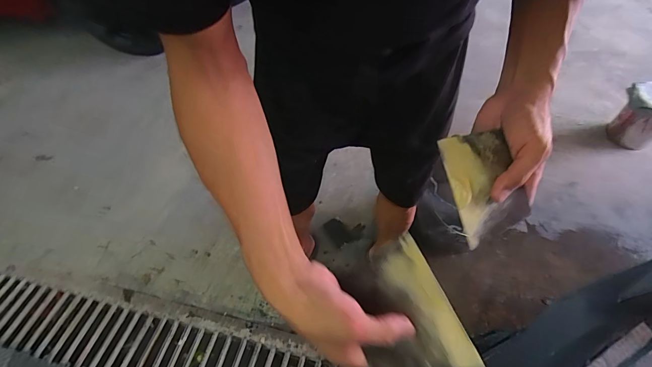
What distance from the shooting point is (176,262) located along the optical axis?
1.191 meters

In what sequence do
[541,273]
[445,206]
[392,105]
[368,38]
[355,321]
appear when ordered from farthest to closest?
[541,273], [445,206], [392,105], [368,38], [355,321]

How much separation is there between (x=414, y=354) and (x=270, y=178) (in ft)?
0.724

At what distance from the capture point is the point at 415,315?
34.6cm

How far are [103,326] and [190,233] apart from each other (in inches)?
15.43

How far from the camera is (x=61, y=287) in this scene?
3.910 feet

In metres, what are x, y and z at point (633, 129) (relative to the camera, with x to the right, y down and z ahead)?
(1.326, -0.234, 1.460)

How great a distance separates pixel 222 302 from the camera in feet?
3.685

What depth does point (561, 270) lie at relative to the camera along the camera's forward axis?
115.9cm

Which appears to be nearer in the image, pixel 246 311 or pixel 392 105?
pixel 392 105

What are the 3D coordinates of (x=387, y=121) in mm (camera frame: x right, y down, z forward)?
(110, -110, 601)

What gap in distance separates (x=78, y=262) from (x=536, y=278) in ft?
5.247

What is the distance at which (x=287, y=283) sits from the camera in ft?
1.037

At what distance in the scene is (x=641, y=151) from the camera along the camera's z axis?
146.3 centimetres

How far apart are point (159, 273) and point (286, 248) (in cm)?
103.9

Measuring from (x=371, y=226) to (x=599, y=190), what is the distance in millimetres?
981

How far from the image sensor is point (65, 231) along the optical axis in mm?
1347

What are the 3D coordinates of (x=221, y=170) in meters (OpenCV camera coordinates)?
(-0.098, -0.013, 0.317)

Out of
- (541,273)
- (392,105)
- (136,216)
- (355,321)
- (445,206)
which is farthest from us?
(136,216)

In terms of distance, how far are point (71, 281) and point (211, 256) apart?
496 mm

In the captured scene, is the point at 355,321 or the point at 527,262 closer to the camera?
the point at 355,321

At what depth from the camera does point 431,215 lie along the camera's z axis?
1.063 meters

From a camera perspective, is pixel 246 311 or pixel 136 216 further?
pixel 136 216
